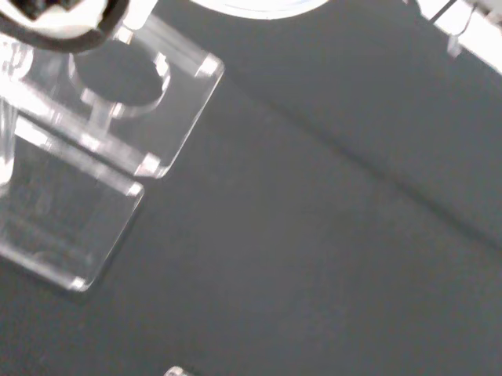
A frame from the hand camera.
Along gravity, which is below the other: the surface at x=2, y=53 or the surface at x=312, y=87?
the surface at x=312, y=87
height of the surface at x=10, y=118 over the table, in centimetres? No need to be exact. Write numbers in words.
nine centimetres
